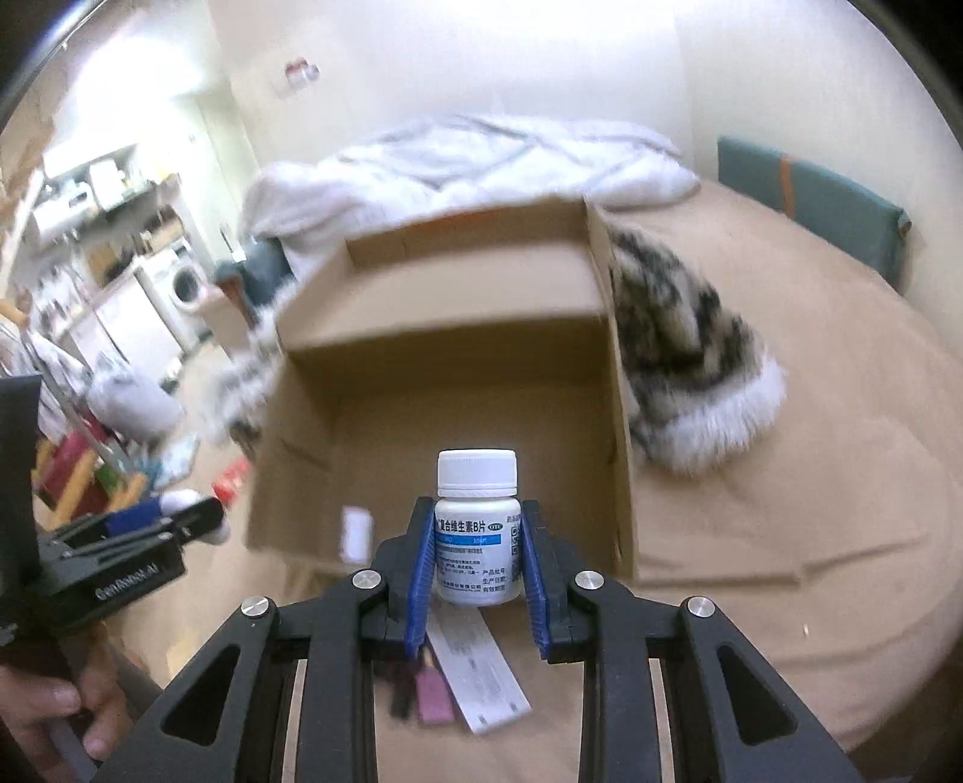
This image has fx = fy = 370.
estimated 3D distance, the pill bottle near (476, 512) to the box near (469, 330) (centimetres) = 19.1
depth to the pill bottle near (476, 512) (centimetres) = 10.2
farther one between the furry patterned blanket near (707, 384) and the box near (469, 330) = furry patterned blanket
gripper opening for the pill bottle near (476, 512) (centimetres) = 2.5
